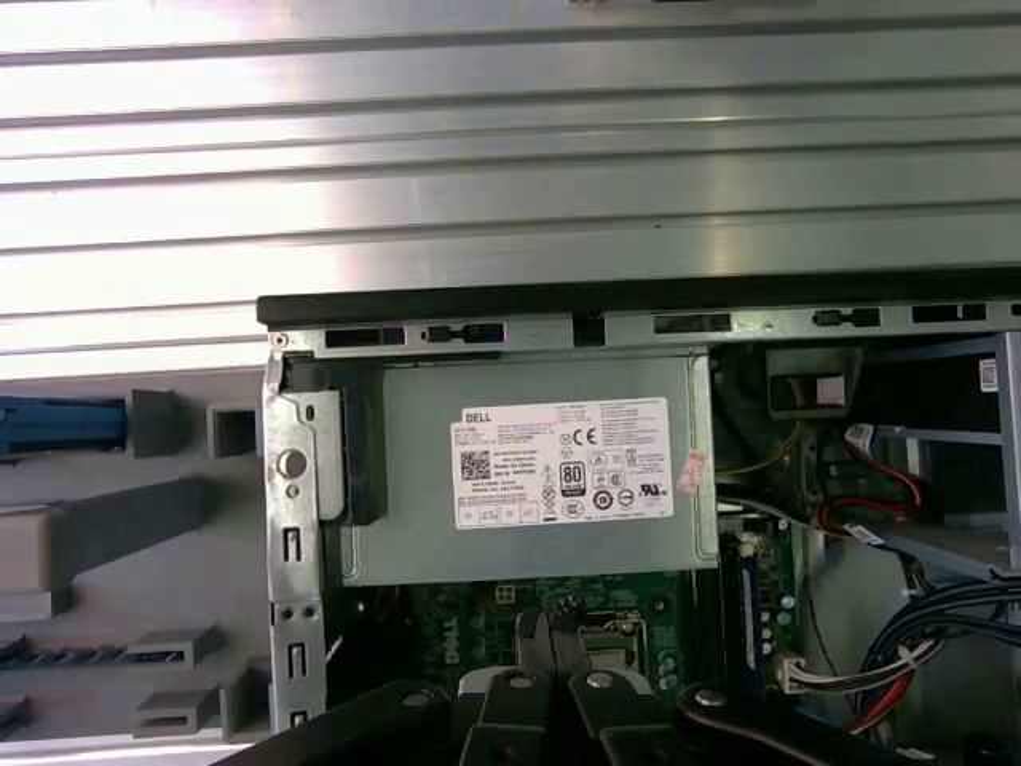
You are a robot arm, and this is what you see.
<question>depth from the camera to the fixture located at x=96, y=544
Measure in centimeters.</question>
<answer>26.3</answer>
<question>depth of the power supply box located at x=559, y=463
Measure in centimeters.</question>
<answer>22.2</answer>
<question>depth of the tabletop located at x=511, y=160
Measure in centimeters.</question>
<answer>38.5</answer>
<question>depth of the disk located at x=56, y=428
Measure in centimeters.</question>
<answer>28.2</answer>
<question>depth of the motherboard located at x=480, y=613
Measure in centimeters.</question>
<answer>35.6</answer>
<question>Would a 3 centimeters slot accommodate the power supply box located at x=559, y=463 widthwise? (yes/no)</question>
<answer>No</answer>
